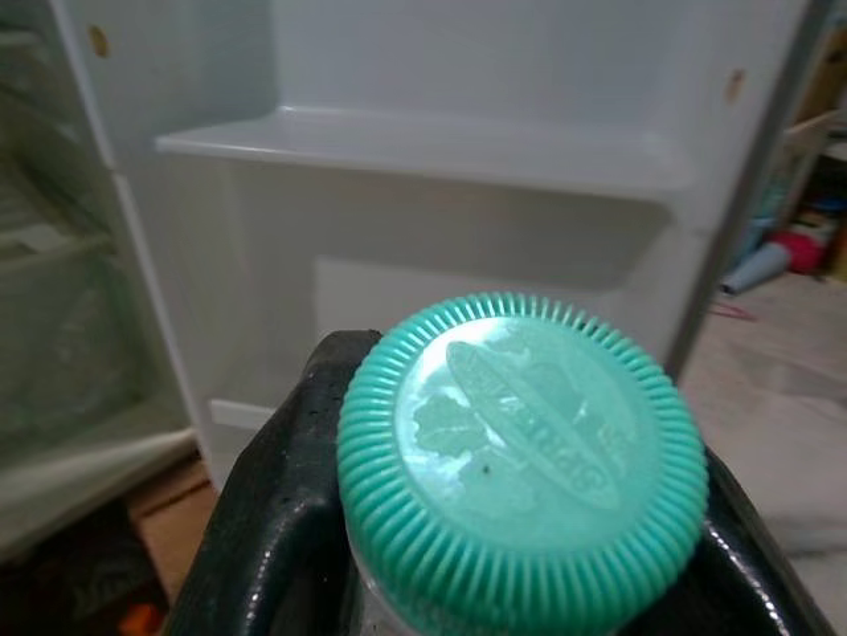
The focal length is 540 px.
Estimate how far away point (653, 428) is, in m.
0.061
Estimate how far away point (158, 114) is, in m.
0.324
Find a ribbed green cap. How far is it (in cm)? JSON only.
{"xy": [522, 460], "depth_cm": 5.8}
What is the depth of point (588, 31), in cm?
28.6
